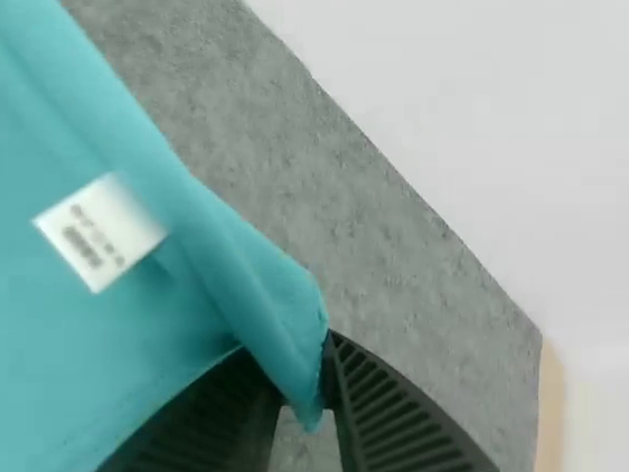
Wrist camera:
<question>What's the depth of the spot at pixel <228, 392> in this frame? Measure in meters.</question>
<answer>0.102</answer>
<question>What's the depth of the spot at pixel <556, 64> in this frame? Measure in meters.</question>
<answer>0.355</answer>
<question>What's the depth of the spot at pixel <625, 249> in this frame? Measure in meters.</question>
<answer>0.452</answer>
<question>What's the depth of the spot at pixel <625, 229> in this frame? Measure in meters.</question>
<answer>0.436</answer>
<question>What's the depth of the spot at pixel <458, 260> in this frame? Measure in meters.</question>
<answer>0.485</answer>
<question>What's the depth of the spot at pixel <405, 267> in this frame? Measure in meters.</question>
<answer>0.422</answer>
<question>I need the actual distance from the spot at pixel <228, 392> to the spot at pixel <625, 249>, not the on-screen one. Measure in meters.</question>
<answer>0.463</answer>
